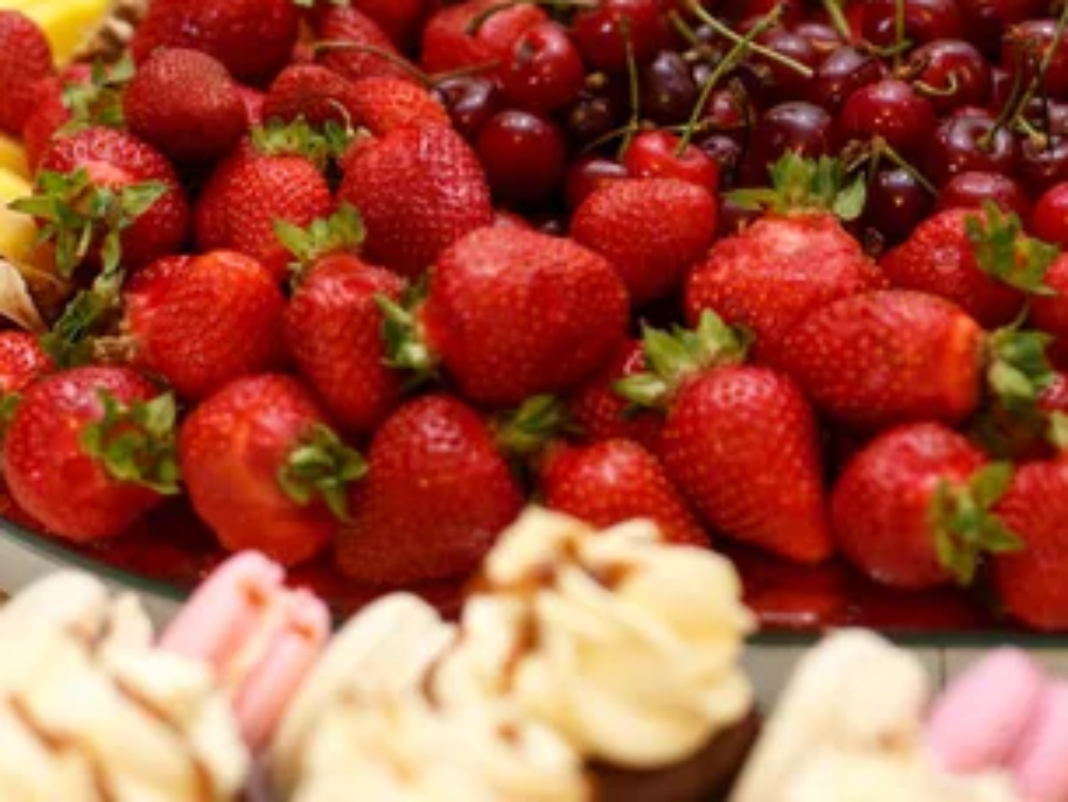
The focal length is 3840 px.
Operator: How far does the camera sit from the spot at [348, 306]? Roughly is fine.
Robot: Around 75 cm
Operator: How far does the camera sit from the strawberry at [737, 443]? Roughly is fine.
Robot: Around 73 cm
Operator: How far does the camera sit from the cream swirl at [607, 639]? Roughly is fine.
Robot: Around 67 cm
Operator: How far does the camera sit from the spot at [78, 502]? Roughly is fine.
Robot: Around 76 cm
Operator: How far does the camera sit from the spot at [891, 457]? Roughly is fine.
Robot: Around 73 cm
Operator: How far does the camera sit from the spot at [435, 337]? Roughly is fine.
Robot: Around 75 cm
